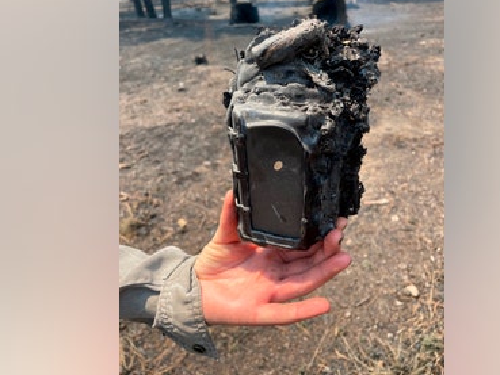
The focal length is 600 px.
At full length, the burned camera @ (300,130) measures close to 19 cm.
Along the camera's viewing axis, the sleeve @ (164,295) is 55 cm out.
The real-world distance between the sleeve @ (164,295) and the burned camera @ (300,130) is approximately 20 cm.
The physical width of the burned camera @ (300,130) comes out to 11 cm.
